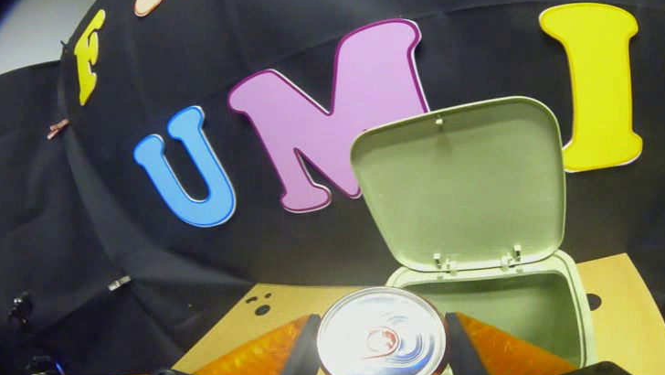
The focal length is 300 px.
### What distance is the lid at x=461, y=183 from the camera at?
Depth: 24.8 cm.

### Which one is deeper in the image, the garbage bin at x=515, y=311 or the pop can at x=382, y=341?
The garbage bin is deeper.

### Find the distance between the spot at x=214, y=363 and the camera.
About 9.0 cm from the camera.

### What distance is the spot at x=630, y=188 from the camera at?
About 30.7 cm from the camera.

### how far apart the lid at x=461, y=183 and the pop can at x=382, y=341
roughly 18.5 cm

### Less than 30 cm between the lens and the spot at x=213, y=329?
no

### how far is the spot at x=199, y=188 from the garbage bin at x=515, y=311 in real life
Roughly 68.4 cm.

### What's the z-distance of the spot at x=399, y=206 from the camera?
It's roughly 28.9 cm from the lens.

